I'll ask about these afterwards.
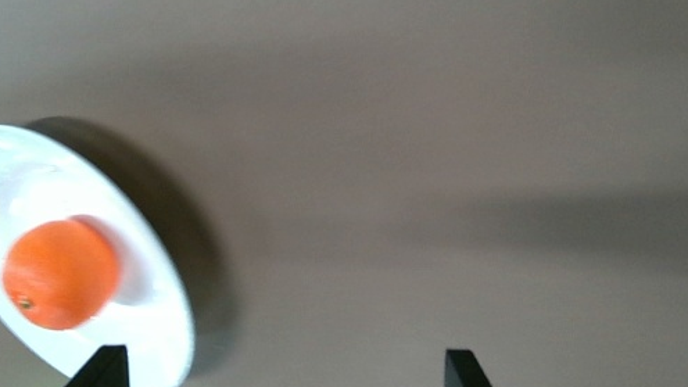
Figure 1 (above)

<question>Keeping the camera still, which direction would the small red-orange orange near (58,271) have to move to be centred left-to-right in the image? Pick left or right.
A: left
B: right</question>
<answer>B: right</answer>
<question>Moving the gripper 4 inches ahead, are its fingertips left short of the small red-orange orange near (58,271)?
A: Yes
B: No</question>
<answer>A: Yes</answer>
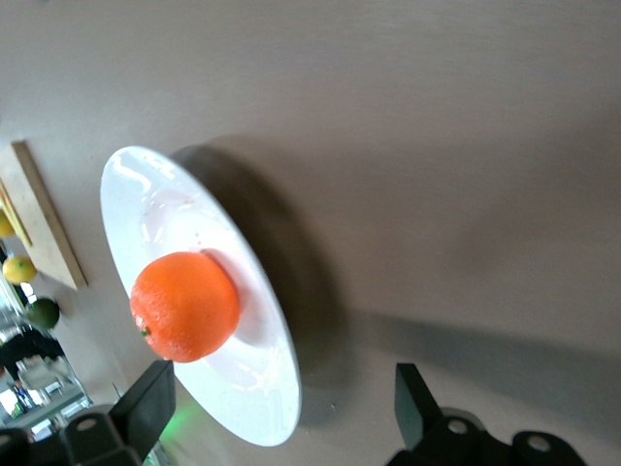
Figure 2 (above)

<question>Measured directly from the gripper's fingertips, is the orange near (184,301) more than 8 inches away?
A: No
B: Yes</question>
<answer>A: No</answer>
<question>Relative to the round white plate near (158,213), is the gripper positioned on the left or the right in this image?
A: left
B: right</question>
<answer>B: right</answer>
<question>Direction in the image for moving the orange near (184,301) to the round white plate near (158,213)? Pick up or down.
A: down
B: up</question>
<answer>B: up</answer>
